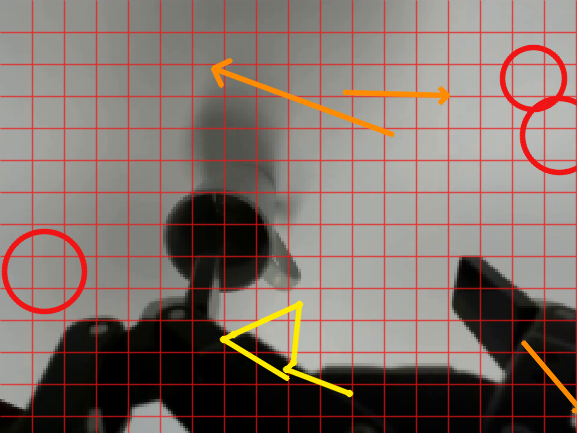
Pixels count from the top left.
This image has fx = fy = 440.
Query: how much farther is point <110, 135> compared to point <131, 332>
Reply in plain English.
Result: From the camera, point <110, 135> is more distant than point <131, 332> by 32.5 centimeters.
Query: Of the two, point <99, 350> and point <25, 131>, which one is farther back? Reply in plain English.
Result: When point <99, 350> and point <25, 131> are compared by camera distance, the farther is point <25, 131>.
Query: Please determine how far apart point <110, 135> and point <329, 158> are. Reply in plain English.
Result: Measured point to point, point <110, 135> and point <329, 158> are 22.4 centimeters apart.
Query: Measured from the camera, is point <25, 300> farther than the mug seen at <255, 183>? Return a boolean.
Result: true
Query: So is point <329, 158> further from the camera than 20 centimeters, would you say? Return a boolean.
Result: true
